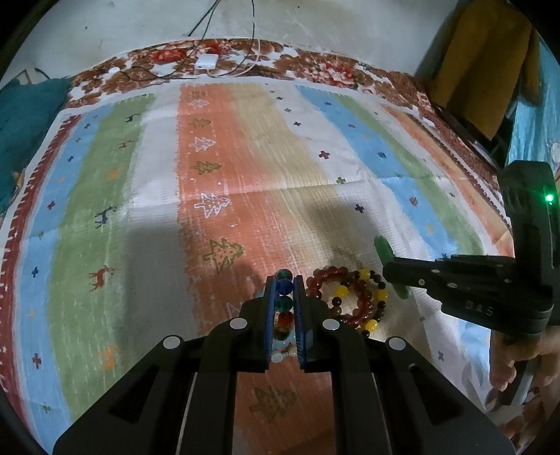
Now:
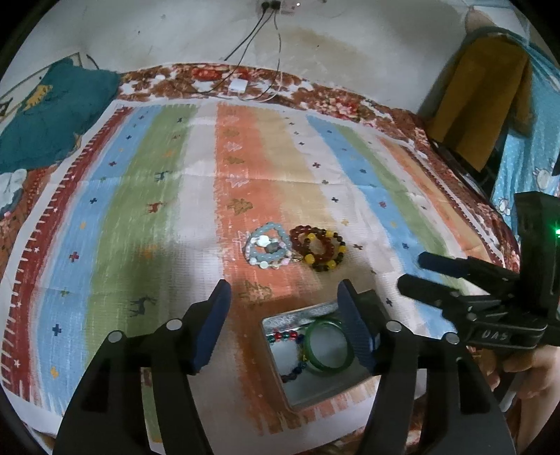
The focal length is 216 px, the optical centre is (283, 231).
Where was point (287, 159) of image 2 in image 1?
[283, 151]
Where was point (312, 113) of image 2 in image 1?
[302, 83]
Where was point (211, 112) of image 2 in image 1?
[172, 98]
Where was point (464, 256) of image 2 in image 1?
[495, 250]
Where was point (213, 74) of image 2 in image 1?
[176, 54]
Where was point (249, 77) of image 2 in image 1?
[219, 50]
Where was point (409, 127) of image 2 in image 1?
[411, 92]
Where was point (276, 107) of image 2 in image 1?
[256, 79]
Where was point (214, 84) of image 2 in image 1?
[177, 65]
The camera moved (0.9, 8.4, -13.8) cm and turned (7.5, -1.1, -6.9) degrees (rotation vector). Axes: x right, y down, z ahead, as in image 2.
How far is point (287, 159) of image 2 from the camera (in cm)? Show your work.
Match in image 1: (283, 151)
Lens distortion: small
Corrected for the turn = (283, 151) rotated by (-7.5, 1.1, 6.9) degrees = (295, 183)
Disparity in y = 183 − 159 = 24 px
Pixels from centre = 183 − 231 = -48 px
Depth = (focal length × move down − pixels from centre × move ahead) ÷ disparity = (216 × 8.4 − (-48) × (-13.8)) ÷ 24 = (1814.4 − 662.4) ÷ 24 = 1152 ÷ 24 = 48.0 cm
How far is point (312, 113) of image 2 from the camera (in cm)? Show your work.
Match in image 1: (302, 83)
Lens distortion: too large to triangulate
Estimated depth ≈ 74.7 cm
